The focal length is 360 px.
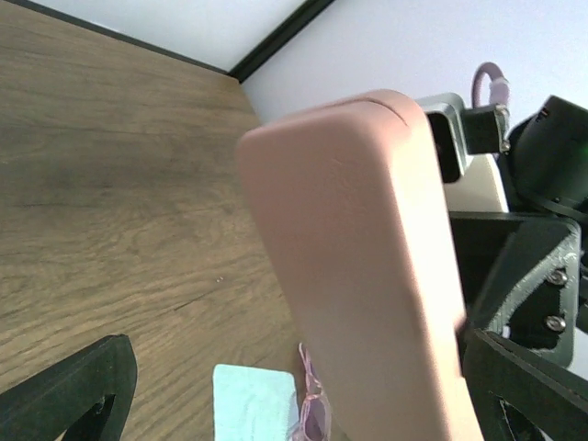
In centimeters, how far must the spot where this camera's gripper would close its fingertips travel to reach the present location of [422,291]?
4.2

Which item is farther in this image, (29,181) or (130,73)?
(130,73)

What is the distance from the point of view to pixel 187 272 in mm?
432

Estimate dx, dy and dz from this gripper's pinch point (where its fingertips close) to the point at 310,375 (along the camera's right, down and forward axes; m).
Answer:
(0.017, 0.182, 0.419)

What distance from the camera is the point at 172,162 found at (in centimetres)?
50.2

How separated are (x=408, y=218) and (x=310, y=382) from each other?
0.467 meters

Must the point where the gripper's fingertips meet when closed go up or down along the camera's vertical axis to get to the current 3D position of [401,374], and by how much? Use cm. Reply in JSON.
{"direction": "down", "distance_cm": 2.0}

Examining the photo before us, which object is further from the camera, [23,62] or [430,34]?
[430,34]

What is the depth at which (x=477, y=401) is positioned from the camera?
0.089 meters

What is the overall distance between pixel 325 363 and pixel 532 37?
0.692 meters

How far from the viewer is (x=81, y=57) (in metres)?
0.458

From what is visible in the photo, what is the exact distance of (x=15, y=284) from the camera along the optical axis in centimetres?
28.5

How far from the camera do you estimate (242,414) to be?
1.302ft

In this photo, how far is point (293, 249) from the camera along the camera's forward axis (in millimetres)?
142

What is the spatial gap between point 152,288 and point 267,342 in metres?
0.180

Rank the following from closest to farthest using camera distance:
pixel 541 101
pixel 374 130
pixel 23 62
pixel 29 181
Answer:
pixel 374 130
pixel 29 181
pixel 23 62
pixel 541 101

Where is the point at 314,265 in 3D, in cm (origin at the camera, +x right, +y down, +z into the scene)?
(0.6, 1.6, 13.8)

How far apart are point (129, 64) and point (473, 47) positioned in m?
0.584

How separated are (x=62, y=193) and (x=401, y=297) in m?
0.362

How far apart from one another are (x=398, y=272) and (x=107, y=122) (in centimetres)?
44.9

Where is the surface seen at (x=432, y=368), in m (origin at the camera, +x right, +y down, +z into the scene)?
(0.045, 0.048, 0.119)

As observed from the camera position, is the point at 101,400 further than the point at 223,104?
No

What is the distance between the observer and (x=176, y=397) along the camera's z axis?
348 mm

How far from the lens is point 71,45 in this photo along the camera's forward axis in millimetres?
453

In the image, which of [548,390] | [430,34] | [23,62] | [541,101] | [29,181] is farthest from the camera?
[430,34]

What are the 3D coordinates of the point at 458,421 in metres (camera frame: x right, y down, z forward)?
(0.059, 0.073, 0.131)

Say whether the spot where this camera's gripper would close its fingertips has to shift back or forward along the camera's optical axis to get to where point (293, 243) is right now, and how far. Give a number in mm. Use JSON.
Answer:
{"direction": "forward", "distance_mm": 45}
